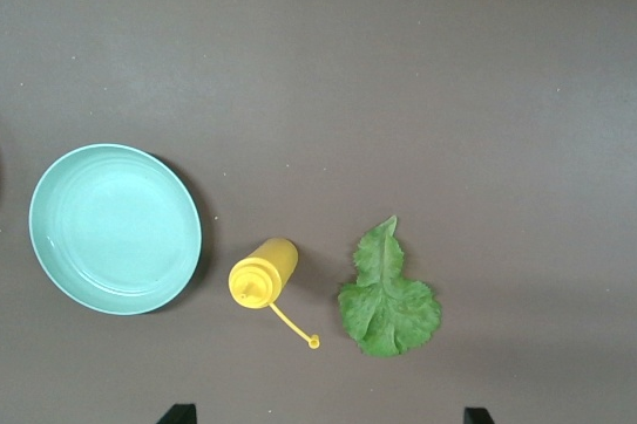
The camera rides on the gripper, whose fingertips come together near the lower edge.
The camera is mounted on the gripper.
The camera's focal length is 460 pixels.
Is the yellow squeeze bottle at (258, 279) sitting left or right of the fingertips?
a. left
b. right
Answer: a
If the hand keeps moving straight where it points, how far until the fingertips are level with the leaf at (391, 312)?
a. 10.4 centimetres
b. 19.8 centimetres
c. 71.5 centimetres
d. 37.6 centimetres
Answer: d
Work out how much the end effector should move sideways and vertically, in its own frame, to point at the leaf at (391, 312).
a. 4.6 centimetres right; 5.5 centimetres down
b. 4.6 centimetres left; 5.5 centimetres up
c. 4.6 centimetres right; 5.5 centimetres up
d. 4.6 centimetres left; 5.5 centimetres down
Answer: a
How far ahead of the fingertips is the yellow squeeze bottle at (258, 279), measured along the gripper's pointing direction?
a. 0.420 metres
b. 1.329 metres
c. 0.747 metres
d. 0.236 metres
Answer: d
